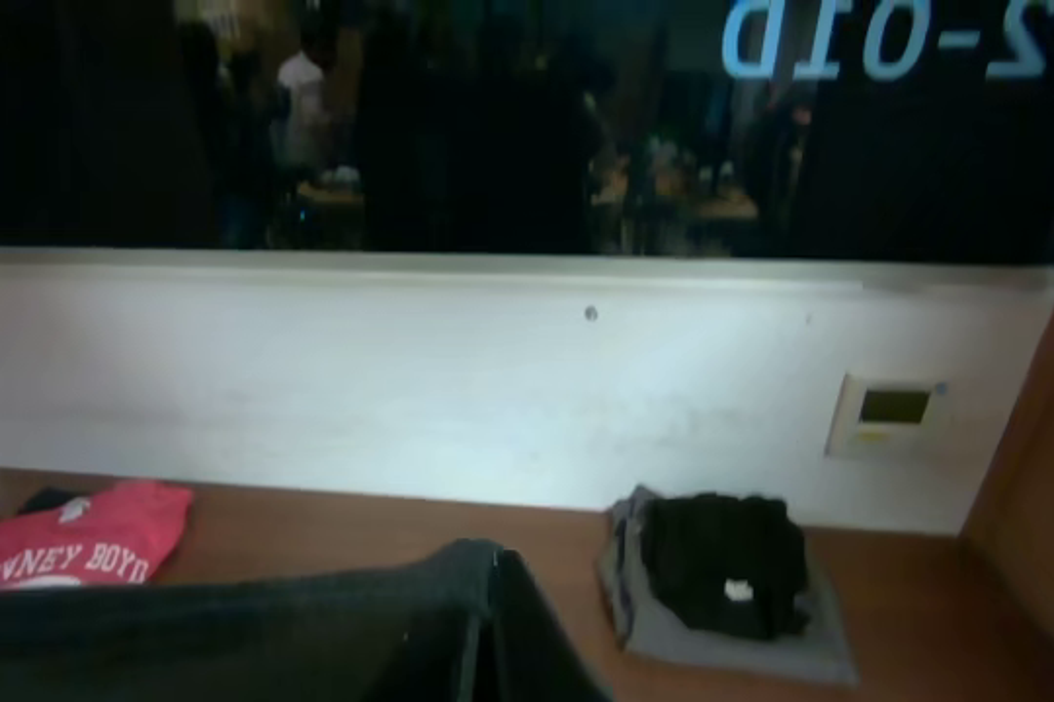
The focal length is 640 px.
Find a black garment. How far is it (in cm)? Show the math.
Location: (719, 543)
Edge pixels: (647, 566), (805, 566)
Apparent span = 805 - 647 = 158 px
Real span ~ 19.4 cm
Distance from the camera = focal length * real span / apparent span = 640 * 19.4 / 158 = 78.6 cm
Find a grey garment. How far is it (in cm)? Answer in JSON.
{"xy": [810, 656], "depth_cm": 71.0}
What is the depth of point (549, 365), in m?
0.875
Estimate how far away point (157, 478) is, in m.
1.067
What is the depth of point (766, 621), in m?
0.730
